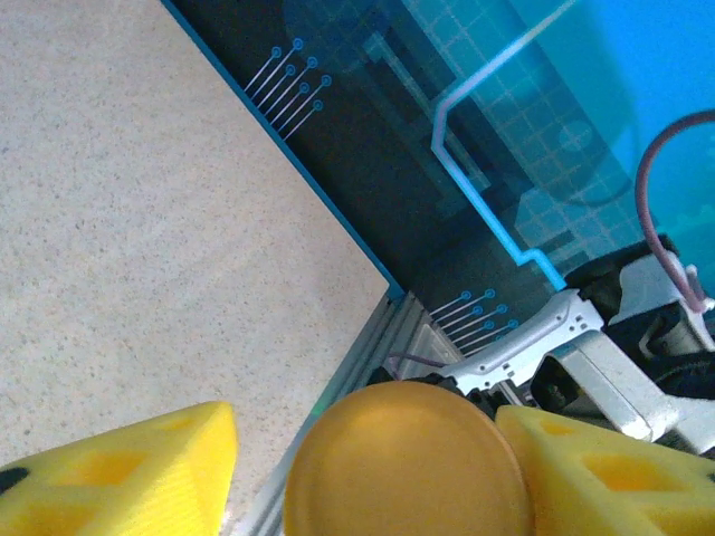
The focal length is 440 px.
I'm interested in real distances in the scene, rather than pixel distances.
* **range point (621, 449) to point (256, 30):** 0.81 m
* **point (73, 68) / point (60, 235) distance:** 0.24 m
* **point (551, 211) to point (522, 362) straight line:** 0.30 m
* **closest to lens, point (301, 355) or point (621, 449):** point (621, 449)
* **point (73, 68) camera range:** 0.52 m
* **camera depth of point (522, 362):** 0.49 m
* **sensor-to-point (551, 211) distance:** 0.68 m
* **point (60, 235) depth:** 0.42 m
